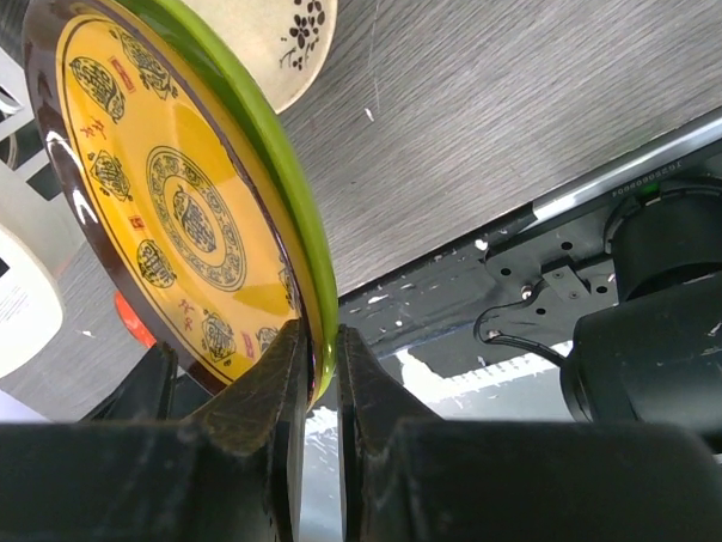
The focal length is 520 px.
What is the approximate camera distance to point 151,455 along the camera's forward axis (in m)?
0.03

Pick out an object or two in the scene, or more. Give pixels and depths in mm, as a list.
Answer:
- cream plate (282,32): 263 mm

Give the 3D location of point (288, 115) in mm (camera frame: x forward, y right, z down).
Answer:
(301, -43, -91)

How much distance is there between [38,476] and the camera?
0.102 ft

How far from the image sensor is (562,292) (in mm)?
330

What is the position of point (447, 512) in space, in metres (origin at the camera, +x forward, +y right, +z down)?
(0.031, 0.005, 0.015)

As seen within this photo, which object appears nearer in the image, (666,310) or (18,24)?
(666,310)

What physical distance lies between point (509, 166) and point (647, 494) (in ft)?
0.90

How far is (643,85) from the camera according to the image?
0.804 feet

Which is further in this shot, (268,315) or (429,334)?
(429,334)

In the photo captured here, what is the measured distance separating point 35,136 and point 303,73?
139mm

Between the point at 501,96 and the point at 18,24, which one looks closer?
the point at 501,96

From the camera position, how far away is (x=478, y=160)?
11.48 inches

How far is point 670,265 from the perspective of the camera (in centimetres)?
23.1

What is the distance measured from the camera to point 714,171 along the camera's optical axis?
0.26m

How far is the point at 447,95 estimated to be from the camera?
0.27 metres

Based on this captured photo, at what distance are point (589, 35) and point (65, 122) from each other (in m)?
0.22

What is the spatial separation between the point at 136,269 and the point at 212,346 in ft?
0.15
